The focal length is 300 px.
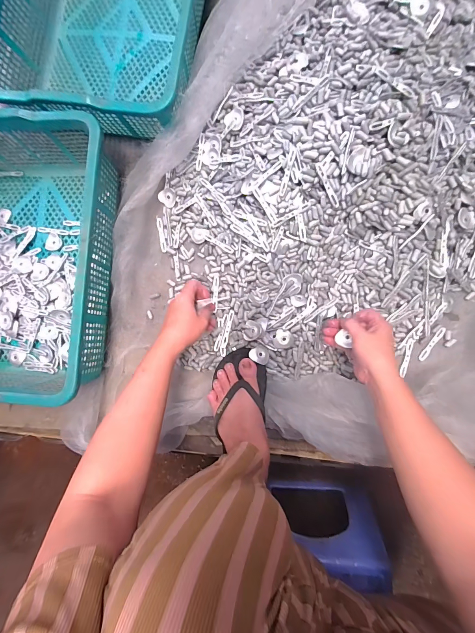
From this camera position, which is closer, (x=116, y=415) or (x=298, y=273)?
(x=116, y=415)

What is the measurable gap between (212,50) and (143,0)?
22.6cm

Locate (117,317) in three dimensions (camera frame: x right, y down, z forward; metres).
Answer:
(-0.230, 0.001, 0.575)

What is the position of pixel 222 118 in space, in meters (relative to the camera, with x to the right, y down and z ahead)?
(-0.027, -0.353, 0.533)

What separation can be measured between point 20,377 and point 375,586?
68.4cm

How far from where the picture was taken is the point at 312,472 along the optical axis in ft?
2.304

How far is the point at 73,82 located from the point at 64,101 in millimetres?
174

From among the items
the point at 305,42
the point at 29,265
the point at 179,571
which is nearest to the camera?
the point at 179,571

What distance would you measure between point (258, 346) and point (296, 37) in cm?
52.5

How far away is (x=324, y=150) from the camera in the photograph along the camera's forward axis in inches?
17.20

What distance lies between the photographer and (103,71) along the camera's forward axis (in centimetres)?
61.2

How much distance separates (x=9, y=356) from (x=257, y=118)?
0.649 m

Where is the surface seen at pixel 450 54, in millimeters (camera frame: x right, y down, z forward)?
(336, -413, 473)

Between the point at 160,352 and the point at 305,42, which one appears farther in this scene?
the point at 305,42

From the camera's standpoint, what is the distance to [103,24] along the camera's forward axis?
24.27 inches

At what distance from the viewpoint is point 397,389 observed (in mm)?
364

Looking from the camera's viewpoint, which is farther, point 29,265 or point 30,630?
point 29,265

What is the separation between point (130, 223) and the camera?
0.550 metres

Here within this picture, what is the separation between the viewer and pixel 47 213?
61.2 cm

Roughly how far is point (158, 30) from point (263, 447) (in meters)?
0.818

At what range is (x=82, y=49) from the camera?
623 millimetres

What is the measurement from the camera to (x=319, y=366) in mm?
536

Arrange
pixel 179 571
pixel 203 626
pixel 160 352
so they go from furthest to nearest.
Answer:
pixel 160 352, pixel 179 571, pixel 203 626
